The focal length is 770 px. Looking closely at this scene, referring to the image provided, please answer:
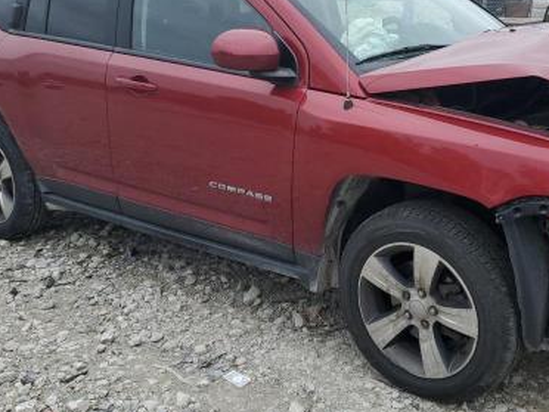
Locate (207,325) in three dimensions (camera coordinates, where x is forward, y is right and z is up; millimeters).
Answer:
(3796, -316, -567)

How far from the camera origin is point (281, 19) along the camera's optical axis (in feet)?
10.7

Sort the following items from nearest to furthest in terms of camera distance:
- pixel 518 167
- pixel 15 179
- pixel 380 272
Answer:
1. pixel 518 167
2. pixel 380 272
3. pixel 15 179

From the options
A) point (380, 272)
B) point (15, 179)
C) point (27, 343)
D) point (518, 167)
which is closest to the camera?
point (518, 167)

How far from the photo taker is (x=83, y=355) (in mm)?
3610

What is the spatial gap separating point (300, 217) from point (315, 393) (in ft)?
2.36

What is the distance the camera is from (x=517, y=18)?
1133cm

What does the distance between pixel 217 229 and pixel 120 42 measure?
1081 millimetres

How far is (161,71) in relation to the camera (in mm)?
3657

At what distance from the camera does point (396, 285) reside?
3034 mm

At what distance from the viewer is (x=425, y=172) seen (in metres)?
2.82

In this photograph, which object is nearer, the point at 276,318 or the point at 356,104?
the point at 356,104

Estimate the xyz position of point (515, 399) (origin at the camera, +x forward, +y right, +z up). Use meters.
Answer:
(3.10, 0.97, -0.78)

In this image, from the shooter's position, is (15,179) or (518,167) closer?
(518,167)

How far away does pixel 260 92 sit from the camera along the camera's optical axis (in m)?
3.28

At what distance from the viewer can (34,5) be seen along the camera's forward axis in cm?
441

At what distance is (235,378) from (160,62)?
58.8 inches

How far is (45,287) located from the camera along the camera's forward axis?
432 centimetres

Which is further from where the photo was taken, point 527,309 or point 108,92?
point 108,92

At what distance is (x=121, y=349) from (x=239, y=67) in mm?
1432

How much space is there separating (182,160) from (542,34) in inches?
67.5

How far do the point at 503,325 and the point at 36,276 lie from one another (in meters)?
2.72

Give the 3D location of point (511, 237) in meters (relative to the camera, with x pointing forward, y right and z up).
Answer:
(2.69, 0.84, -0.11)
